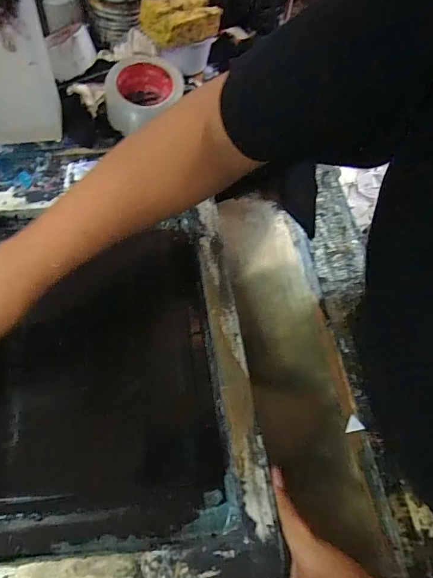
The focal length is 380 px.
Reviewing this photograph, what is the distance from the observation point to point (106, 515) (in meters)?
0.336

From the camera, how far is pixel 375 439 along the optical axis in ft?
1.376

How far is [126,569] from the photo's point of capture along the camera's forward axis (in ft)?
0.977

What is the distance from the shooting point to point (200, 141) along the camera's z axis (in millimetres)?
314

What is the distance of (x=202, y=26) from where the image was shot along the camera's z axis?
0.524 meters

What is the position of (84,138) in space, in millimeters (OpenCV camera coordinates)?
(-191, -212, 495)

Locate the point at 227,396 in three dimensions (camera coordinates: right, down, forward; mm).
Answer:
(1, 99, 372)

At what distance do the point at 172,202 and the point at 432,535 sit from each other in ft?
1.235

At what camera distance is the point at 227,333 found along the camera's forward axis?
0.398 m

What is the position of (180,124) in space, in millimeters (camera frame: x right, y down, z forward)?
(-37, -142, 323)

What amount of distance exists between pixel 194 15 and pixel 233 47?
12.4 cm

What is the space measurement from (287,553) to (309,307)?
0.805ft

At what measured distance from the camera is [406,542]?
1.260 feet

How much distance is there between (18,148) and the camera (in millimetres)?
475

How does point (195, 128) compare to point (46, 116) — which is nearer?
point (195, 128)

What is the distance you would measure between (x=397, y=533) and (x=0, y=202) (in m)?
0.527

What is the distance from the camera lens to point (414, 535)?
389mm

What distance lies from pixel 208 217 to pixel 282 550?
1.071 feet

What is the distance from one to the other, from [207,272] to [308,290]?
129 mm
